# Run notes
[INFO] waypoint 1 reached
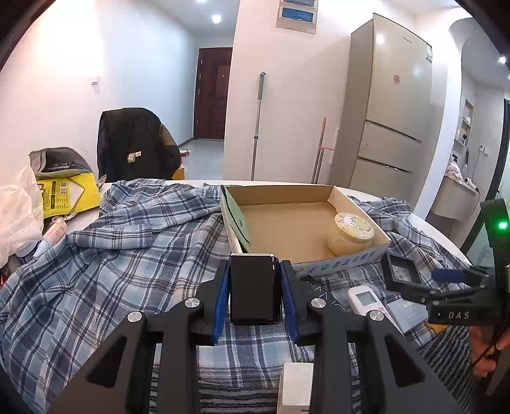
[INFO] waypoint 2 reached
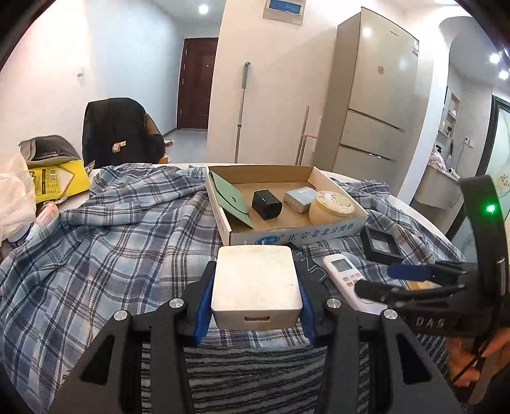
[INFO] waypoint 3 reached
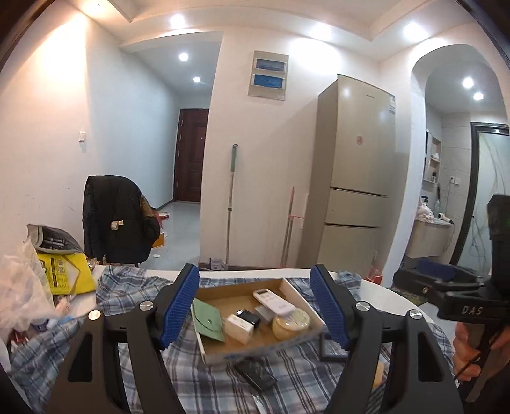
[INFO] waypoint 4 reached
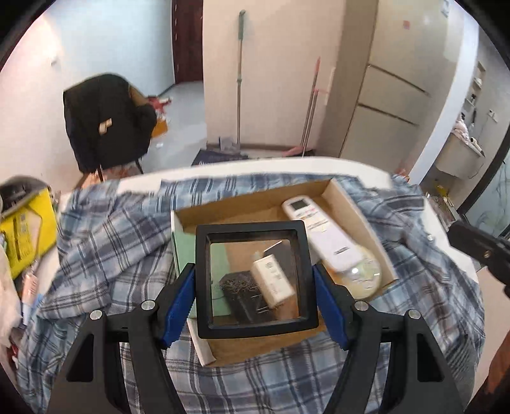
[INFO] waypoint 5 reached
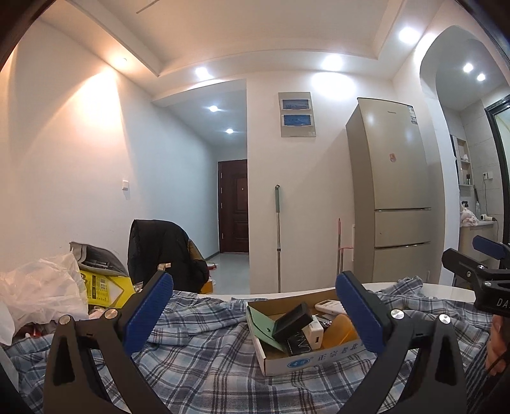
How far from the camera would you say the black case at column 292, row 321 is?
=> roughly 271 millimeters
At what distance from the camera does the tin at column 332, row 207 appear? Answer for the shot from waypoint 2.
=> roughly 275 millimeters
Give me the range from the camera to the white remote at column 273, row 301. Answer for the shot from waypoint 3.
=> roughly 381 millimeters
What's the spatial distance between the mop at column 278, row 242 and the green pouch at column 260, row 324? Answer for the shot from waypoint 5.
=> roughly 1391 millimeters
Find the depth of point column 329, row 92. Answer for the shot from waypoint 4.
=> roughly 1189 millimeters
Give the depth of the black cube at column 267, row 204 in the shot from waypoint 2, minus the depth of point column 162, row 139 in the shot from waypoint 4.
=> -1485 millimeters
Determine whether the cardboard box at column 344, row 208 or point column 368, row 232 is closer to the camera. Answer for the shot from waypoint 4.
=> point column 368, row 232
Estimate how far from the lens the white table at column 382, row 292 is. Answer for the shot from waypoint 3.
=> roughly 491 millimeters
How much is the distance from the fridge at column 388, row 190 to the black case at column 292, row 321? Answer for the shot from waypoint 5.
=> roughly 1189 millimeters
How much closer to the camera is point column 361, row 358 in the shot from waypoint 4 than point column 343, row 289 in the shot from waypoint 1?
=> 174 millimeters
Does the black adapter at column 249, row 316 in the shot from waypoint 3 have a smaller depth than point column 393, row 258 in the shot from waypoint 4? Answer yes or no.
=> no
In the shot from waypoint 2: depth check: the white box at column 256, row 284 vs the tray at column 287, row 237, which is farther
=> the tray
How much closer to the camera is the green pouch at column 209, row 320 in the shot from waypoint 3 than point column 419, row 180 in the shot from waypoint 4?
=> 971 millimeters
